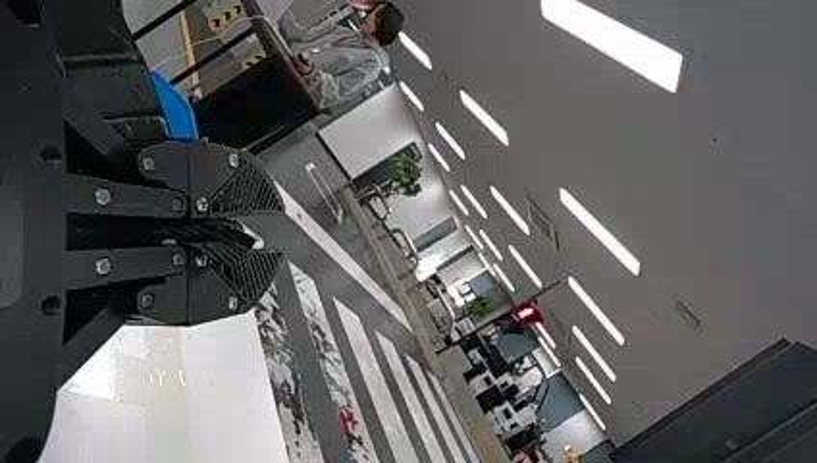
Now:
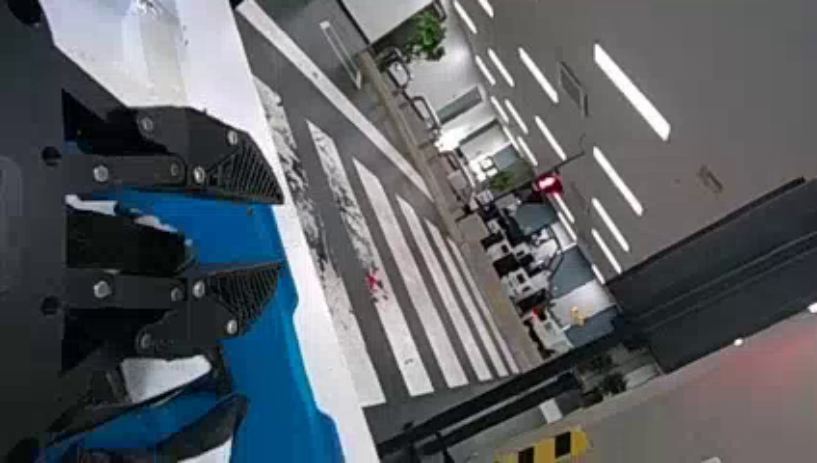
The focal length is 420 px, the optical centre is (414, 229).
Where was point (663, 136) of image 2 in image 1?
[634, 271]
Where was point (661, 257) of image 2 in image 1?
[666, 426]
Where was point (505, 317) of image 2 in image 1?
[493, 459]
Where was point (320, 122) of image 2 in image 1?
[301, 263]
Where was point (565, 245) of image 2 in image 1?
[549, 373]
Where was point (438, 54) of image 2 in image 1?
[415, 190]
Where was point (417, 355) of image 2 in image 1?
out of view
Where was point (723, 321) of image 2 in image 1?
out of view
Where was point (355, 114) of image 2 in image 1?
[334, 248]
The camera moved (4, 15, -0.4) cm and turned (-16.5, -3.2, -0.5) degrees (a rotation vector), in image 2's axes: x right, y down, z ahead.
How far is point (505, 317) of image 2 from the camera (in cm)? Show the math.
Match in image 1: (493, 459)
Lens distortion: small
Corrected for the turn = (493, 459) rotated by (16.5, 3.2, 0.5) degrees = (507, 322)
Shift in y = 322 - 317 = 5 px, too small to triangulate
Depth ≈ 696.2 cm
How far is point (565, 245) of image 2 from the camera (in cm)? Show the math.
Match in image 1: (549, 373)
Lens distortion: small
Corrected for the turn = (549, 373) rotated by (16.5, 3.2, 0.5) degrees = (567, 249)
Shift in y = 249 - 245 = 4 px, too small to triangulate
Depth ≈ 941.4 cm
